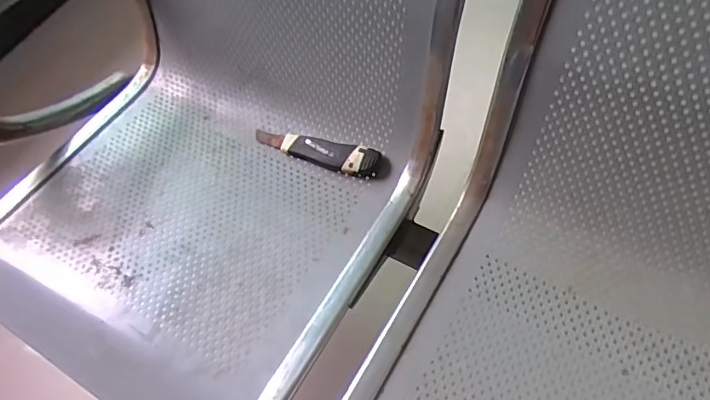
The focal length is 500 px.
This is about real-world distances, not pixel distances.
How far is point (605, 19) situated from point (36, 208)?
2.420 feet

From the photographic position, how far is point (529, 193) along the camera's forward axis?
59.2 centimetres

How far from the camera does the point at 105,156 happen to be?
74.0 cm

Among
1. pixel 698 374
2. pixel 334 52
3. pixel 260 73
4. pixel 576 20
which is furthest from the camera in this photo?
pixel 260 73

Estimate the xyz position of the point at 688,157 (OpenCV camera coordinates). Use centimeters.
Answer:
(31.5, -4.0, 47.1)

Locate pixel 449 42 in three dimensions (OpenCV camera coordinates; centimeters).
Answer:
(10.0, -16.8, 53.1)

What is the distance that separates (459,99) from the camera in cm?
66.1

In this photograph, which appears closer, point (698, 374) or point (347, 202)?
point (698, 374)

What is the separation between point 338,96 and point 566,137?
0.294 metres

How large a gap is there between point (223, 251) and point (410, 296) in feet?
0.788

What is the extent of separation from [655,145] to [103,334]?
0.623 metres

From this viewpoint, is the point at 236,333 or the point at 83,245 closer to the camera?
the point at 236,333

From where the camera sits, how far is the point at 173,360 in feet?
1.805

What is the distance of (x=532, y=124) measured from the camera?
1.767 ft

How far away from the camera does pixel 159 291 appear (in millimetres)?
605

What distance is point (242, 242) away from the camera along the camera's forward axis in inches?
24.88

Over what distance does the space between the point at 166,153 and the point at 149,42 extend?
7.95 inches

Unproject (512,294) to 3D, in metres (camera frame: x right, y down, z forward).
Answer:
(0.179, 0.108, 0.564)

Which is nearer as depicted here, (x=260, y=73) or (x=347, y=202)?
(x=347, y=202)

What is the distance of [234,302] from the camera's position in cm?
58.3

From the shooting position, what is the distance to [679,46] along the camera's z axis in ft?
1.383

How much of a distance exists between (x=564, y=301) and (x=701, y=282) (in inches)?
5.42

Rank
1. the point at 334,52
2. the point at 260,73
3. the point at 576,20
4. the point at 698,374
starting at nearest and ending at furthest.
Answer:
the point at 576,20 → the point at 698,374 → the point at 334,52 → the point at 260,73
